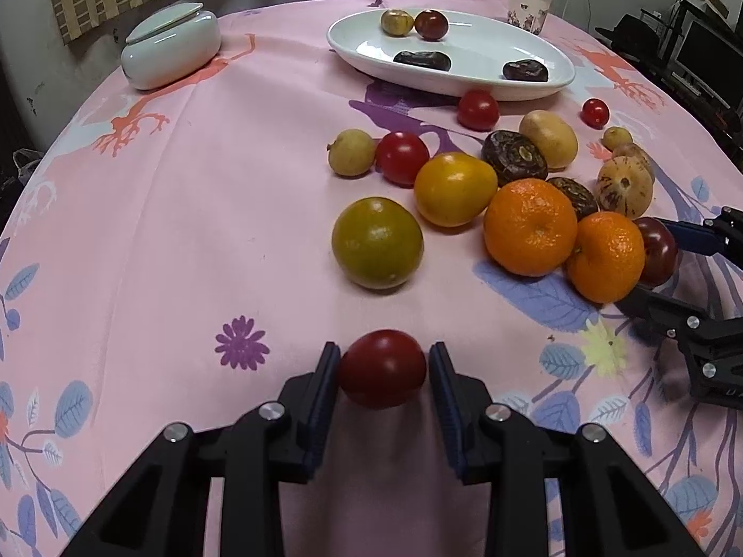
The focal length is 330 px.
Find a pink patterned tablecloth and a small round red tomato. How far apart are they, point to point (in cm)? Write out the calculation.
Pink patterned tablecloth: at (198, 207), depth ≈ 17.2 cm
Small round red tomato: at (383, 375), depth ≈ 10.1 cm
Gap across the image ≈ 13.2 cm
Depth gap = 17.2 - 10.1 = 7.1 cm
Total distance = sqrt(gap across the image^2 + depth gap^2) = sqrt(13.2^2 + 7.1^2) = 15.0 cm
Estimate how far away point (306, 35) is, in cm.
31.3
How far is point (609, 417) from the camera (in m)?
0.112
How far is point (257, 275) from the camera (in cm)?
15.1
